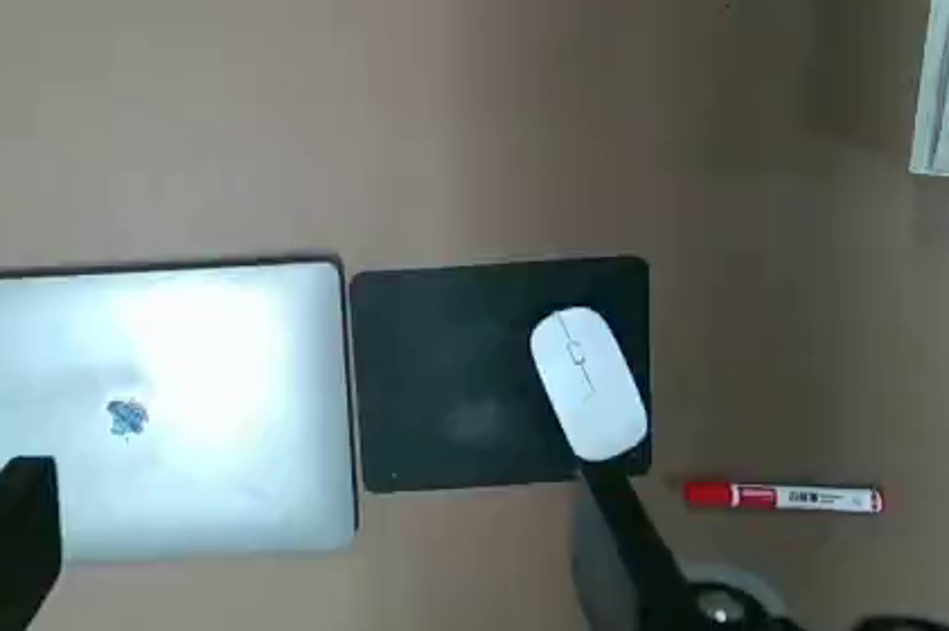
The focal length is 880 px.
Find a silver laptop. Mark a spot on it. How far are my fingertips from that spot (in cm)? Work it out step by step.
Where the fingertips would meet: pixel (322, 472), depth ~ 15.6 cm
Silver laptop: pixel (181, 390), depth ~ 61.0 cm
Forward = object depth - fingertip depth = 61.0 - 15.6 = 45.4 cm
Right of the fingertips ~ -12.3 cm
Down from the fingertips ~ 9.1 cm
Distance = sqrt(forward**2 + right**2 + down**2) = sqrt(45.4**2 + (-12.3)**2 + 9.1**2) = 47.9 cm
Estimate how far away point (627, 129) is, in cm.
59.5
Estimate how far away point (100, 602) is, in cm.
64.3
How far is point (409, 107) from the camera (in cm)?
59.2
